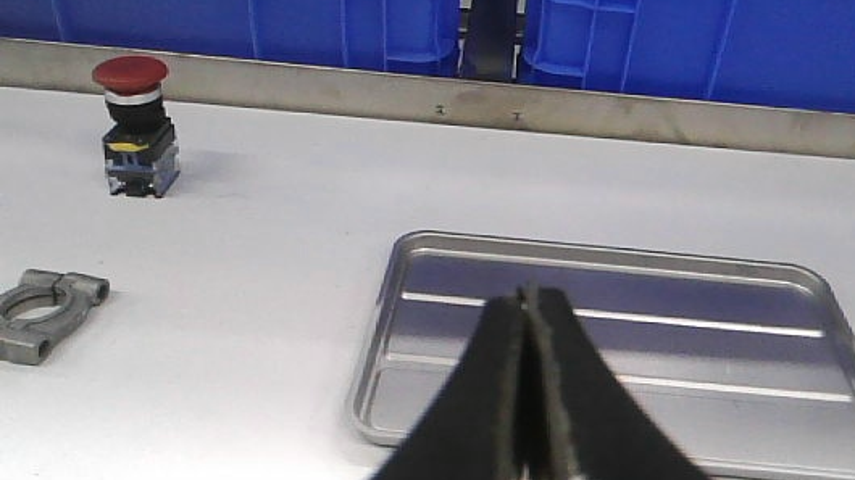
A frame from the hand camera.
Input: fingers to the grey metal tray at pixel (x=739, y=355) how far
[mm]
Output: Distance is 302 millimeters.
